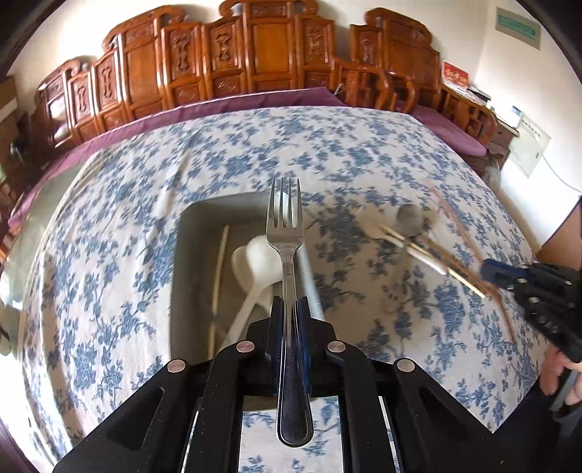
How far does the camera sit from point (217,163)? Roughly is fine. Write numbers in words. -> Three hundred sixty-six millimetres.
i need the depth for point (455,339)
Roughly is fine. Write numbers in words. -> One hundred ninety-five millimetres.
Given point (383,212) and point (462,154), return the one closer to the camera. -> Point (383,212).
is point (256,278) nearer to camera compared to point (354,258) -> Yes.
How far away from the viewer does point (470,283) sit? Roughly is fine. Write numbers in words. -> Two hundred thirty-six millimetres.
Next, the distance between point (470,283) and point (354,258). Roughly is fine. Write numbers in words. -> One hundred eighty-three millimetres.
